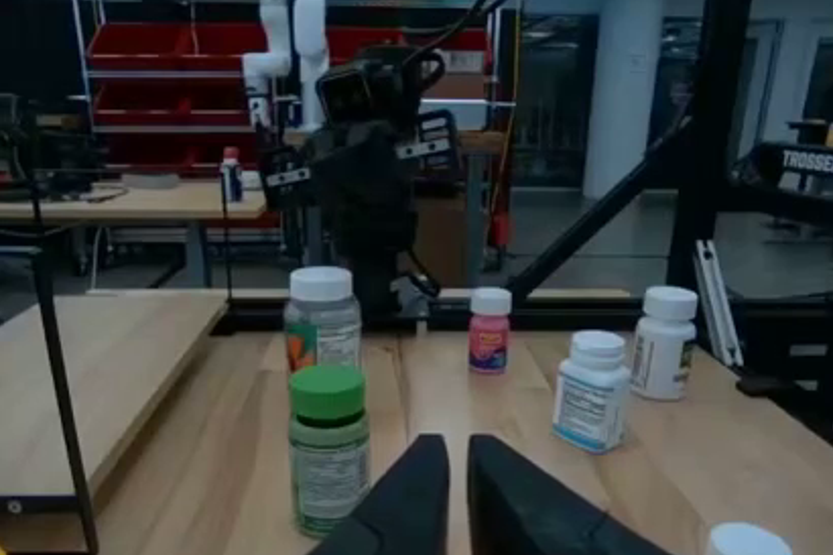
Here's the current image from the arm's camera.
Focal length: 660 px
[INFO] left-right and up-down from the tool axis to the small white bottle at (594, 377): 13 centimeters right; 13 centimeters down
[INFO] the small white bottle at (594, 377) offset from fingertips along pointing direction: 36 centimeters
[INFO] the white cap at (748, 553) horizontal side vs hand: Right
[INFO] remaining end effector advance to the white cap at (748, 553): 14 centimeters
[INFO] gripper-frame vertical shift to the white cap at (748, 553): 12 centimeters down
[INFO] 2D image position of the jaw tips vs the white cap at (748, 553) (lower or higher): Higher
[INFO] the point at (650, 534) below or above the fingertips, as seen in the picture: Below
